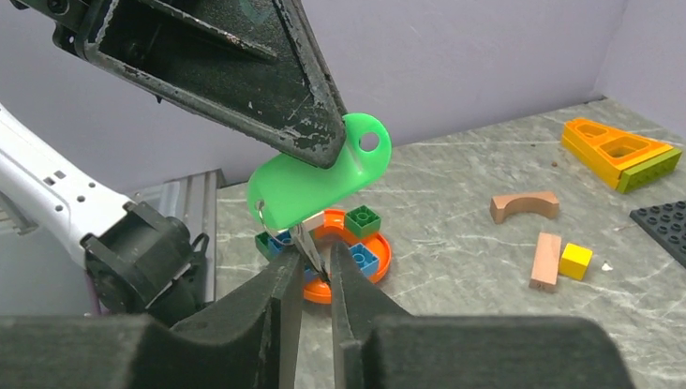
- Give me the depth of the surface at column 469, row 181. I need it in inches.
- ~23.4in.
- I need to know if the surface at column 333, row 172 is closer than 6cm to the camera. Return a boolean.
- False
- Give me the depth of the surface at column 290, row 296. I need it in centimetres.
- ~10.5cm.
